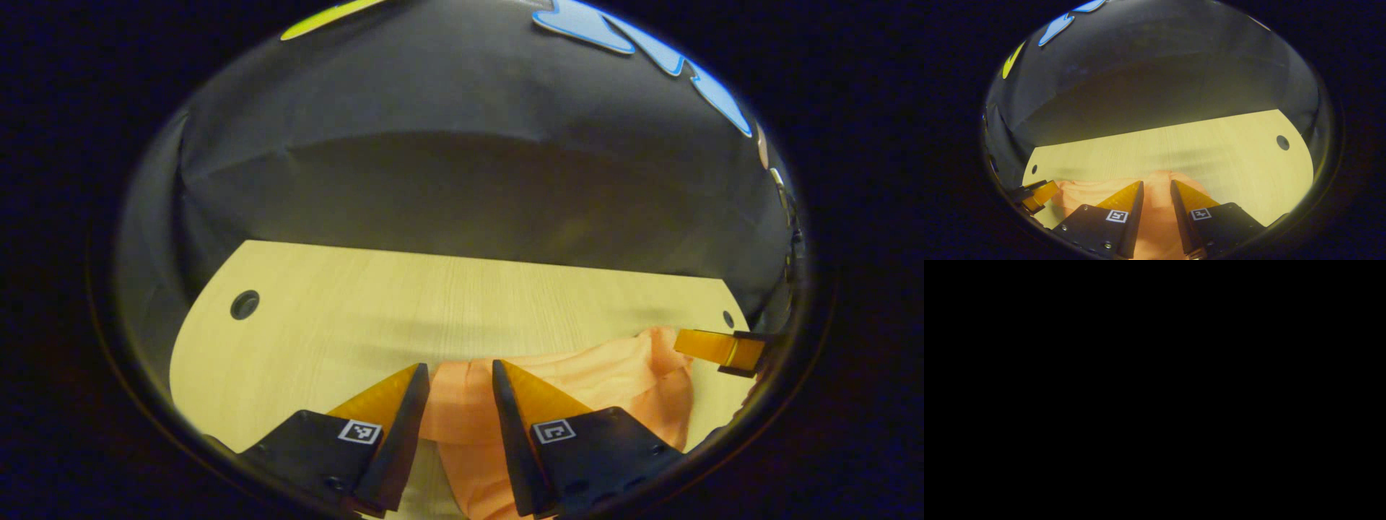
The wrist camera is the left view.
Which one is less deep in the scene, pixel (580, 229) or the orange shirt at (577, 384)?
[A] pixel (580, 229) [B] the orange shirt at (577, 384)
[B] the orange shirt at (577, 384)
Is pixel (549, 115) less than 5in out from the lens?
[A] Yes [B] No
[B] No
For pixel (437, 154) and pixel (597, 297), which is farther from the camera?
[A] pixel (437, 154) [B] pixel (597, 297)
[B] pixel (597, 297)
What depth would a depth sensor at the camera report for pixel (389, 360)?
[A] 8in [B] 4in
[A] 8in
